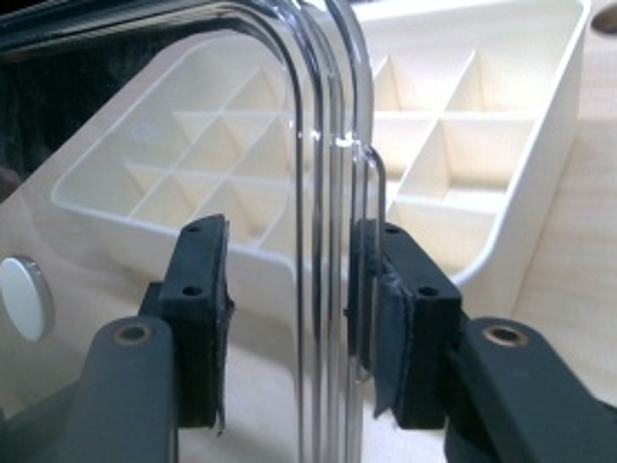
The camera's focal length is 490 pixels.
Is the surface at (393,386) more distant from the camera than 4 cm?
Yes
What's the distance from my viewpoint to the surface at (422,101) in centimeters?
Looks like 34.1 cm.
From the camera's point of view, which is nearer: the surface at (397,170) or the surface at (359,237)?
Should be the surface at (359,237).
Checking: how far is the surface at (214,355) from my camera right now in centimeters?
Estimated at 7.3 cm.
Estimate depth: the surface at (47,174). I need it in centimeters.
It's roughly 19.7 cm from the lens.
